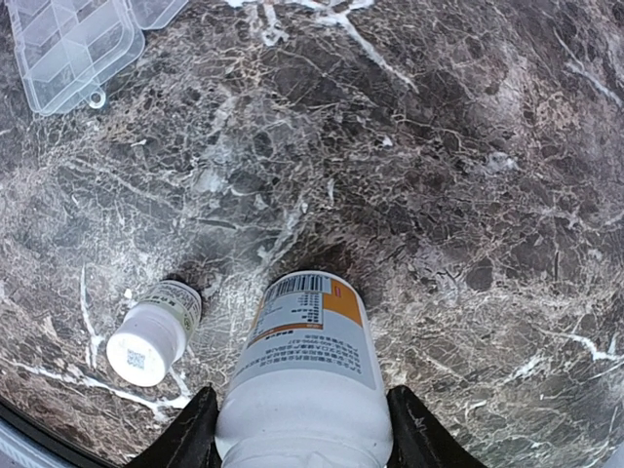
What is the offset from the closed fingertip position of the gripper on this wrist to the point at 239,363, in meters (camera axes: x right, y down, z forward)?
(-0.020, -0.013, 0.002)

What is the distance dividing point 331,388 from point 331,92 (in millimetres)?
110

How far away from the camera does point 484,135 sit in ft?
0.42

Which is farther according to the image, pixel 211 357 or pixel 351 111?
pixel 211 357

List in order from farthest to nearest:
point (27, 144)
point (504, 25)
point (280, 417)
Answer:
point (27, 144) > point (504, 25) > point (280, 417)

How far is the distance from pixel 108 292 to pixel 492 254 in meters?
0.20

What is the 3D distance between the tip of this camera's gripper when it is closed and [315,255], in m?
0.07

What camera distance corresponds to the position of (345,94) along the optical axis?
0.13m

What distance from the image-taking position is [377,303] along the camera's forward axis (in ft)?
0.49

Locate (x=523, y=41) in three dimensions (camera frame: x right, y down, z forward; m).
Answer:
(0.104, -0.091, 0.116)

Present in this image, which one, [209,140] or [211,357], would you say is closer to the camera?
[209,140]

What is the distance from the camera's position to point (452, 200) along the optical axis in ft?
0.45

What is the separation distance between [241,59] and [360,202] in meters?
0.08

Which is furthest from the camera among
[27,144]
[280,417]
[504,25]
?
[27,144]

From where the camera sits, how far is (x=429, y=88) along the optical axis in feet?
0.41

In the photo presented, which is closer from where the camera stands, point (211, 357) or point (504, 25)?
point (504, 25)

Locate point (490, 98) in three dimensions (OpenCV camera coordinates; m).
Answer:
(0.084, -0.061, 0.125)

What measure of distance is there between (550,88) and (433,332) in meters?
0.14

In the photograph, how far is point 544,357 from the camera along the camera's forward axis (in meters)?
0.16

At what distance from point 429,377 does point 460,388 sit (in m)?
0.02

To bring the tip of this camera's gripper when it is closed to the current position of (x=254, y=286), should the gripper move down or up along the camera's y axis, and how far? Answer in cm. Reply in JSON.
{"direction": "up", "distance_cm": 2.8}

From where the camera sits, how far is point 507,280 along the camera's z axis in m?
0.14

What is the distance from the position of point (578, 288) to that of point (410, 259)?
0.364 feet

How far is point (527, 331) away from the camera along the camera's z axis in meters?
0.15

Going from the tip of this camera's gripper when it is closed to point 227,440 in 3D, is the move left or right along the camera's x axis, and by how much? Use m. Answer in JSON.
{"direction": "left", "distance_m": 0.019}

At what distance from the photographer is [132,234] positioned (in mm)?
148

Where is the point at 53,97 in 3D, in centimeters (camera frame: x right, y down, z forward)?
(-12.4, -6.9, 12.5)
